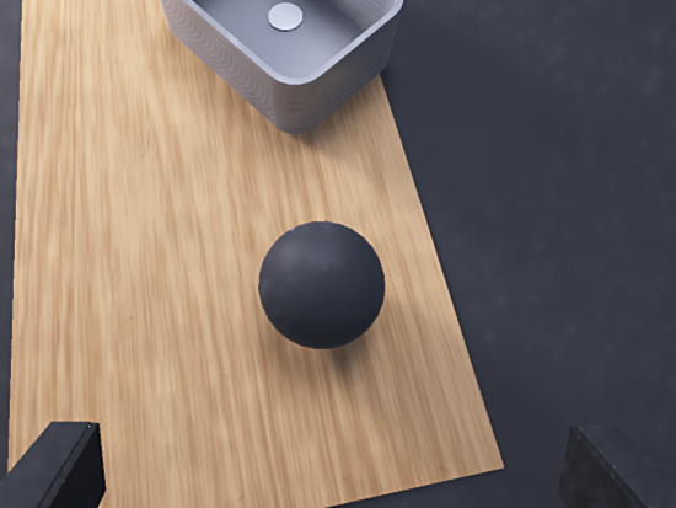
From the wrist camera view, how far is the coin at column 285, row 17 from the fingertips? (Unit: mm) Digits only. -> 264
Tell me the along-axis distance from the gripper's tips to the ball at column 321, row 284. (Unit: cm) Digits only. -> 8.2
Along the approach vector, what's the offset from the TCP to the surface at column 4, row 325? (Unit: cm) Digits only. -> 12.6
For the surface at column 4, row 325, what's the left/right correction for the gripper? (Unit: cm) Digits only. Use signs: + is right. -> -15.5
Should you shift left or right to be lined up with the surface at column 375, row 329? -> right
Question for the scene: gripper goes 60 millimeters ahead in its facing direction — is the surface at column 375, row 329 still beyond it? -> yep
